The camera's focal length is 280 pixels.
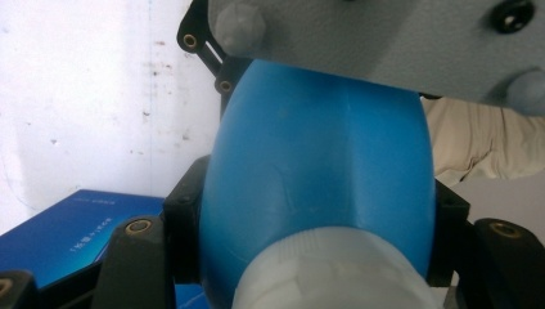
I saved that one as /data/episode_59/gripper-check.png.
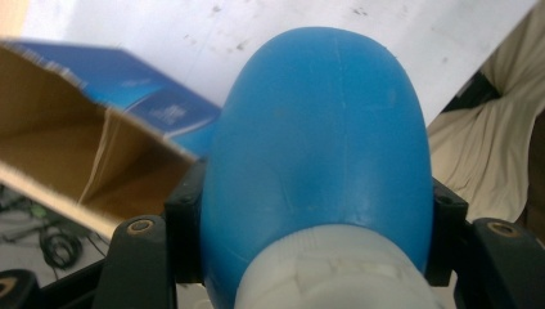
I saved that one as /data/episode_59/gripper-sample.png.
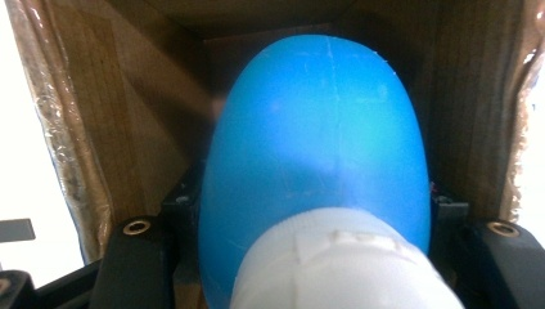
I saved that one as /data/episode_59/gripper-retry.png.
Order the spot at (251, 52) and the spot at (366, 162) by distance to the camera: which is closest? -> the spot at (366, 162)
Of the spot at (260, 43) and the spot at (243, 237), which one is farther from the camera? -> the spot at (260, 43)
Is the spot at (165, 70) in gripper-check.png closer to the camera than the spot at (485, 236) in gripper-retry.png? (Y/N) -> N
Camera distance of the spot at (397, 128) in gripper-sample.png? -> around 72 mm
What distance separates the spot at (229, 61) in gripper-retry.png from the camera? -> around 201 mm
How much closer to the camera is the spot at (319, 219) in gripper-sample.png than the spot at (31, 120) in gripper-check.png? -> 244 mm
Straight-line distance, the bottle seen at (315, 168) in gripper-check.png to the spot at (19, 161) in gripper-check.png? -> around 390 mm
